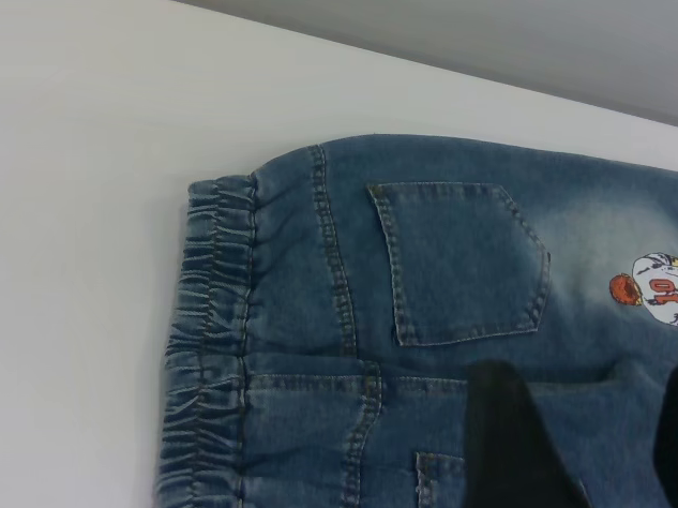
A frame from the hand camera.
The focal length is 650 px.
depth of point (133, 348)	14.6 in
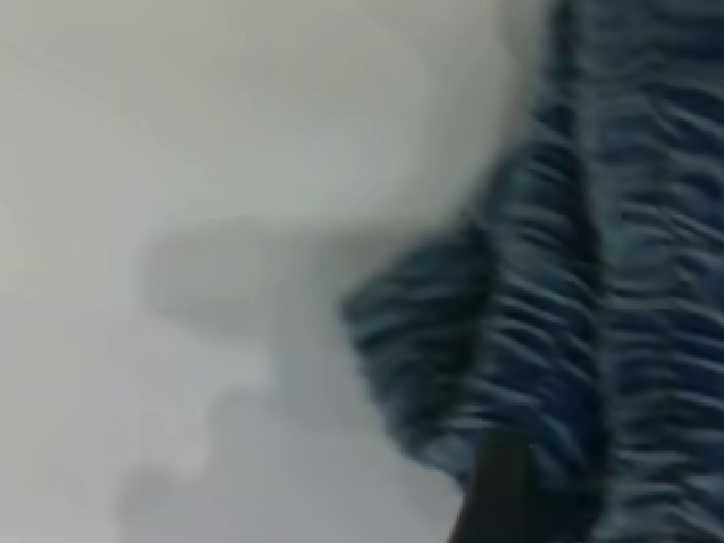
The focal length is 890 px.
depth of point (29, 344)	9.6 in
